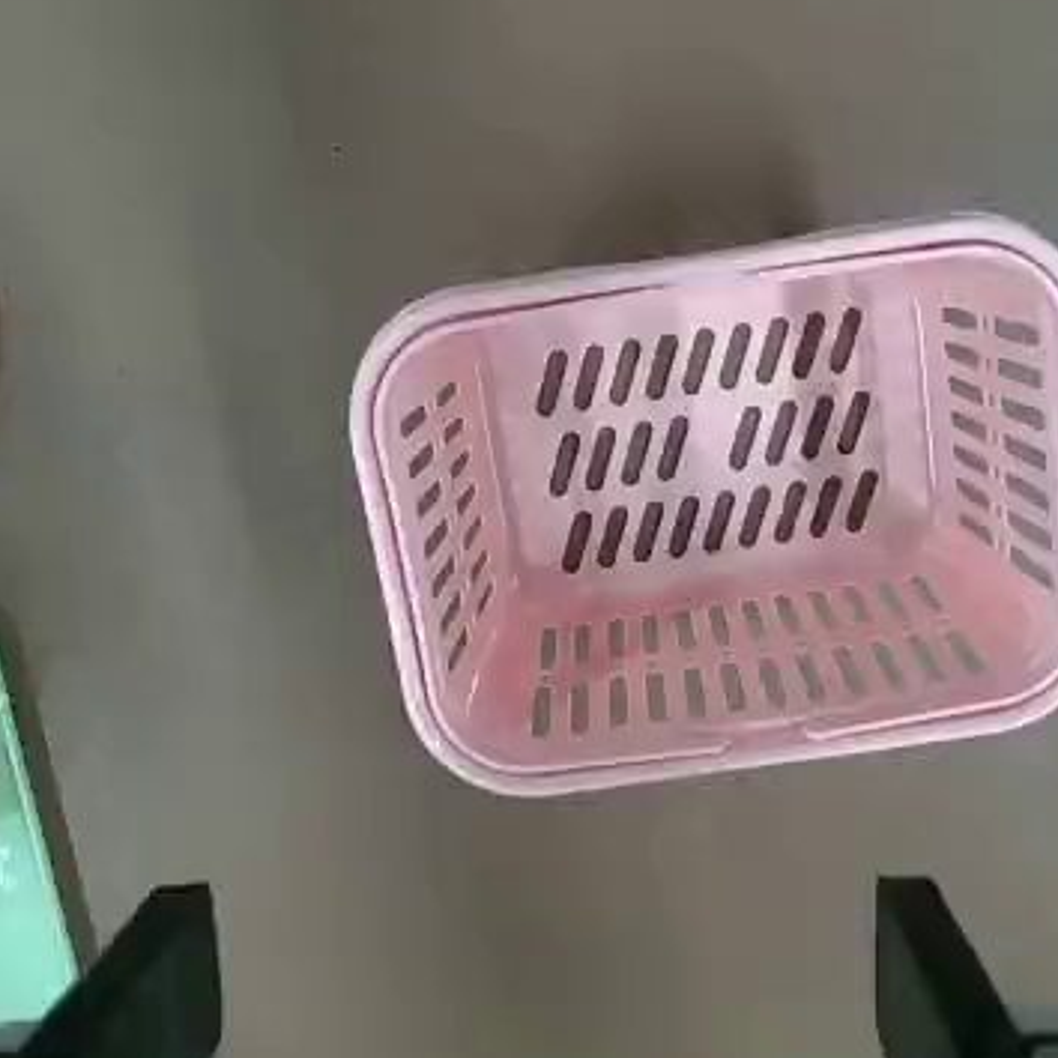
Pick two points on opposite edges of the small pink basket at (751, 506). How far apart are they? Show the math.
Real size ≈ 19.7 cm
Edges: (706, 258), (778, 761)
Size in the image = √((778 - 706)² + (761 - 258)²) = 508 px
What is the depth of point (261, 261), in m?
0.563
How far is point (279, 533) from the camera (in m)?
0.595
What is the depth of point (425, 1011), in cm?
65.8
